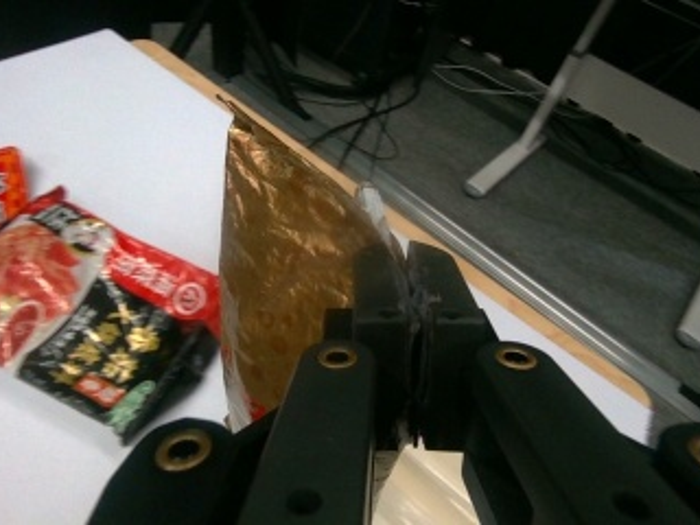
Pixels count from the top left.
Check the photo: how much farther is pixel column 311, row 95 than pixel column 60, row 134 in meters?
1.232 meters.

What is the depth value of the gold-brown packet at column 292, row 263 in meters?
0.114 meters.

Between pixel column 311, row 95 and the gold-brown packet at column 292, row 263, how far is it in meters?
1.749 meters.

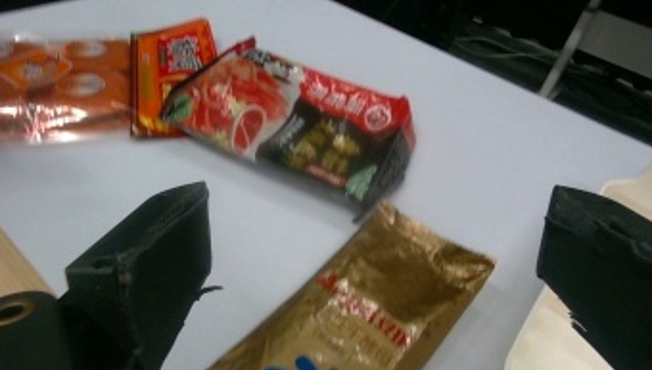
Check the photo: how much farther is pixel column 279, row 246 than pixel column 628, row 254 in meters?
0.232 meters.

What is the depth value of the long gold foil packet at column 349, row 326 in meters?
0.232 meters.

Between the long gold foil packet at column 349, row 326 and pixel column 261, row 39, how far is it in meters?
0.394 meters.

